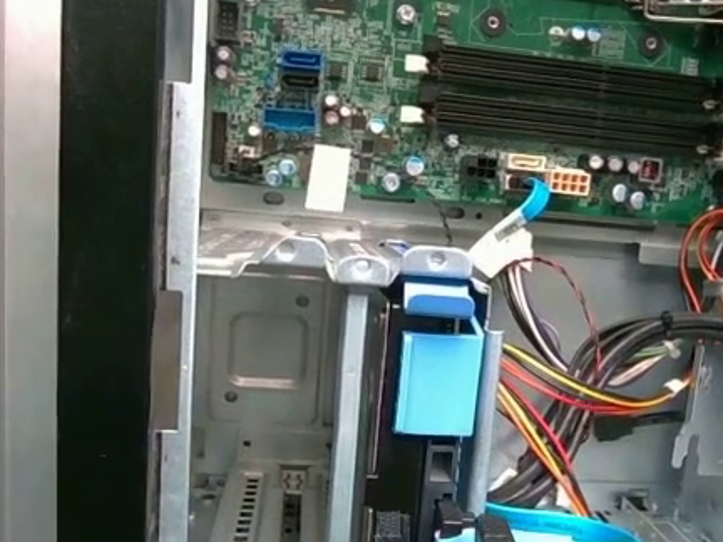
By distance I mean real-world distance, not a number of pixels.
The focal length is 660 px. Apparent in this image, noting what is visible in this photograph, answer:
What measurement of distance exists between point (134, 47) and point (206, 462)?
234 mm

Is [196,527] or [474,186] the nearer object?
[196,527]

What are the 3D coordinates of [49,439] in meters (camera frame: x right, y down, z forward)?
(-0.150, 0.081, 0.323)

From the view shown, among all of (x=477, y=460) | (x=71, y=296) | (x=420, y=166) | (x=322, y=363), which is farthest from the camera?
(x=322, y=363)

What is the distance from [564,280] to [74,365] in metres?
0.244

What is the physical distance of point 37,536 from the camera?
328 mm

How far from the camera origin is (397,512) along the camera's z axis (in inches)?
6.71

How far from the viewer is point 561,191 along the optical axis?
0.965 feet

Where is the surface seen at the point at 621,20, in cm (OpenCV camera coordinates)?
(11.9, -11.4, 29.7)

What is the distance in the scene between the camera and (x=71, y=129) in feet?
0.445

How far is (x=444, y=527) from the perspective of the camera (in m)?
0.160

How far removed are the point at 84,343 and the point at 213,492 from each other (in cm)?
19.0

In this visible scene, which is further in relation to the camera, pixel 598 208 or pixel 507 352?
pixel 598 208

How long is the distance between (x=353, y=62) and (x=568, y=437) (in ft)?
0.605

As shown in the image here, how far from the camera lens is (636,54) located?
0.300m

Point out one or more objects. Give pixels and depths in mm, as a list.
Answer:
- disk (435,382): 165 mm

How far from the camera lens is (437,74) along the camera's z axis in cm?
28.5

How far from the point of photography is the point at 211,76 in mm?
286
